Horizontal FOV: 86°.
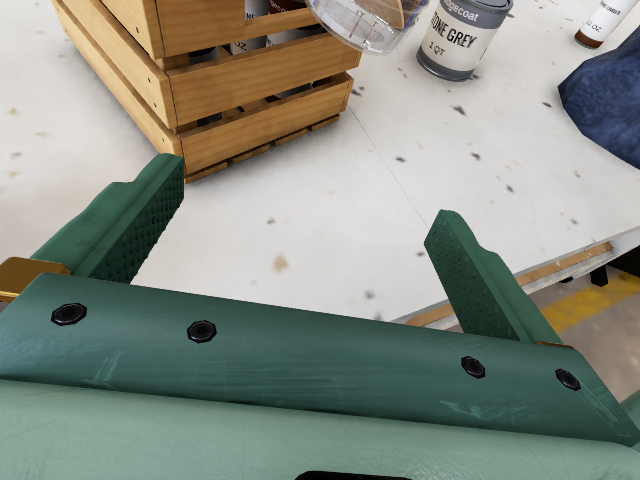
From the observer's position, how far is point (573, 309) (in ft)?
5.05

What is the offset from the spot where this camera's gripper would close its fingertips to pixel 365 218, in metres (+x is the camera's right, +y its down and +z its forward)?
(0.057, -0.010, 0.259)

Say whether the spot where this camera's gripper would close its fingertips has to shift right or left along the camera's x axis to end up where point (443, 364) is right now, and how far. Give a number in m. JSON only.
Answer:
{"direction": "right", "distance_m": 0.026}

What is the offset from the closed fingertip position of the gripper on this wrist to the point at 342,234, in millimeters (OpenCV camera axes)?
(28, 10, 240)

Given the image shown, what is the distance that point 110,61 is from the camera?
0.37m

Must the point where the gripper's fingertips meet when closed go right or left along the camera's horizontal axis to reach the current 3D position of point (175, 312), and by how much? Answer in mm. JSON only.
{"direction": "left", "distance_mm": 23}

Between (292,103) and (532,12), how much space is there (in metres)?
0.88

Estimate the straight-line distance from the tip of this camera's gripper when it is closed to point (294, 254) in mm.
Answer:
217

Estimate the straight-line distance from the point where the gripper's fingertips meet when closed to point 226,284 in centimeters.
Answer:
21.0

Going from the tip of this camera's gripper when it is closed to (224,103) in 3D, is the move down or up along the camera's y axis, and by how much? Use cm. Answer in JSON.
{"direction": "up", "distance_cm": 11.6}

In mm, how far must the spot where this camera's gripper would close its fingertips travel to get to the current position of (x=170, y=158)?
60

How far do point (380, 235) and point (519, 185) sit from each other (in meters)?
0.25

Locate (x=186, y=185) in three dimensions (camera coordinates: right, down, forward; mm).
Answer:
(-150, -61, 386)

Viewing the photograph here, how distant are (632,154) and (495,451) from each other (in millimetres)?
755

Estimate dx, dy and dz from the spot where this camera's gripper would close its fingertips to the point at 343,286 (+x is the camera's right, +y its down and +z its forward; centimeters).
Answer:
(2.7, 6.4, 20.5)

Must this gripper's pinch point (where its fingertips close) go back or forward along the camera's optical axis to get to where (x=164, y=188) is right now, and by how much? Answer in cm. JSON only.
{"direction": "back", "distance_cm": 3.1}

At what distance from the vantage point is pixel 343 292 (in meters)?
0.35

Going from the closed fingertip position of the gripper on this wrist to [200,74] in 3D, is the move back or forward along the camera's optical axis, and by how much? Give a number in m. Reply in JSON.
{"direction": "forward", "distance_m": 0.142}

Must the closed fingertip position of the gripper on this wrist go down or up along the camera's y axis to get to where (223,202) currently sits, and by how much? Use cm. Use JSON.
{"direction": "up", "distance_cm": 2.6}

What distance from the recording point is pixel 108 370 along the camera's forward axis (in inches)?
1.94
